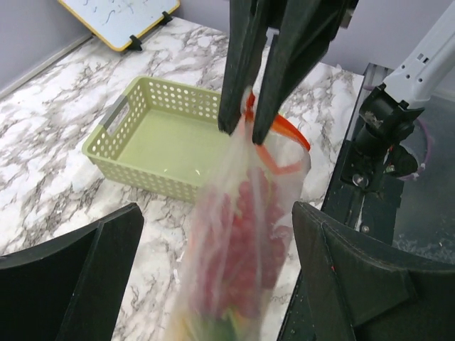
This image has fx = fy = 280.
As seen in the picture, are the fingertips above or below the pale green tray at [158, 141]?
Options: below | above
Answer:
below
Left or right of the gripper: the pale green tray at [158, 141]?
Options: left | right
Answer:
left
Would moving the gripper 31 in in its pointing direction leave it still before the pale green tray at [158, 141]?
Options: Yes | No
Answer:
No
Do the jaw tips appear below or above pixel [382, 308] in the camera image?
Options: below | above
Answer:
above
